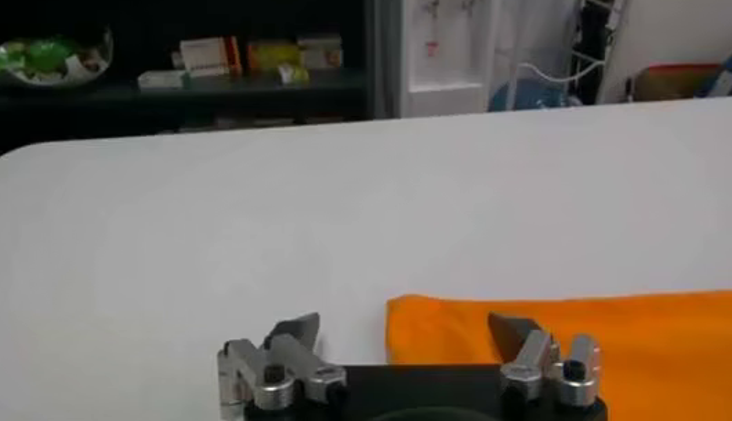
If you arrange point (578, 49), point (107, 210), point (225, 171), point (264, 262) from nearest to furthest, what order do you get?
point (264, 262), point (107, 210), point (225, 171), point (578, 49)

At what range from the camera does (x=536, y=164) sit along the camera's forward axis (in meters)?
0.368

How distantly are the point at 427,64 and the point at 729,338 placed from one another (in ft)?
4.094

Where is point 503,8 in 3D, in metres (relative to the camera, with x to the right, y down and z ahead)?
(0.506, -0.739, 1.660)

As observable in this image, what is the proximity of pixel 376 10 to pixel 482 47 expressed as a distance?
0.352m

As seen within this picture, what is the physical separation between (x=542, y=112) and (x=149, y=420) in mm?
412

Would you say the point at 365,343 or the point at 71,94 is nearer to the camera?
the point at 365,343

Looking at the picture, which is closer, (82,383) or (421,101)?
(82,383)

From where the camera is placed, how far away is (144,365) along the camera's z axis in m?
0.225

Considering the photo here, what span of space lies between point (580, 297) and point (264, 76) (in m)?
1.409

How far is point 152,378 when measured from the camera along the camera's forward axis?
21.8cm

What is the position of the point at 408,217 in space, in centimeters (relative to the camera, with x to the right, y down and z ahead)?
(2.9, 0.5, 31.5)

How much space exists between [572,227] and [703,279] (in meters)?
0.080

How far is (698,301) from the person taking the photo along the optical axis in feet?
0.803

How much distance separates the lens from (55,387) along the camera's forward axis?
0.709 feet

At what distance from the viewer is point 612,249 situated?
283 mm

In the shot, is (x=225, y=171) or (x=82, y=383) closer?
(x=82, y=383)

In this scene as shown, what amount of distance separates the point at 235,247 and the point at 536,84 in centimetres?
158.3

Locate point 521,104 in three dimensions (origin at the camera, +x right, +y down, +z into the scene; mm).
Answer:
(562, -382, 1625)

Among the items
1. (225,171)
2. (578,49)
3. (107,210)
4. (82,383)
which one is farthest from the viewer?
(578,49)

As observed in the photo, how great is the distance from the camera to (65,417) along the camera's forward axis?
204mm

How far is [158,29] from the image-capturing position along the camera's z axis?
1509mm

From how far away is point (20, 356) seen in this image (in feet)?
0.758
